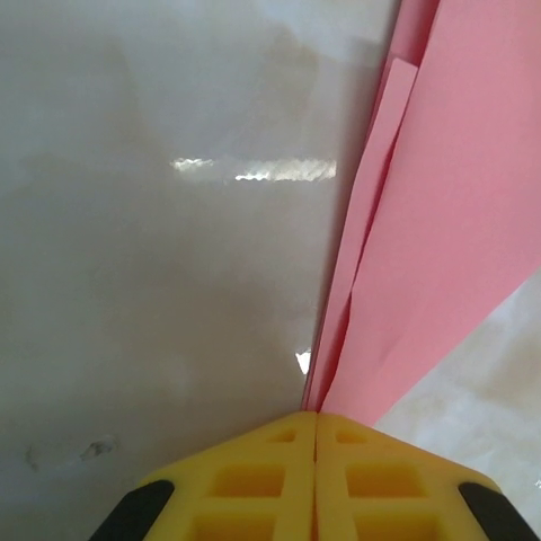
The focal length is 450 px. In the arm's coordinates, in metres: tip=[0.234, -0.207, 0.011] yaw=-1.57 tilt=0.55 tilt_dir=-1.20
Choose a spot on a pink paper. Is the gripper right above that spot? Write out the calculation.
Pink paper: pixel (531, 118)
Spot straight below the gripper: (309, 429)
Offset right in the image ~ 0.058 m
Offset up in the image ~ 0.066 m
Image right, in the arm's axes = (cos(yaw), sin(yaw)) = (cos(-1.57), sin(-1.57)) = (0.001, -1.000)
Image up, in the arm's axes = (-sin(yaw), cos(yaw)) = (1.000, 0.001)
Move = offset right * image right + offset up * image up = 0.058 * (0.001, -1.000) + 0.066 * (1.000, 0.001) = (0.066, -0.058) m
Goal = tip + move = (0.234, -0.207) + (0.066, -0.058) = (0.300, -0.265) m
Distance to move = sqrt(0.066**2 + (-0.058)**2) = 0.088 m
Lined up (within 0.02 m)? 0.088 >= 0.02, so no
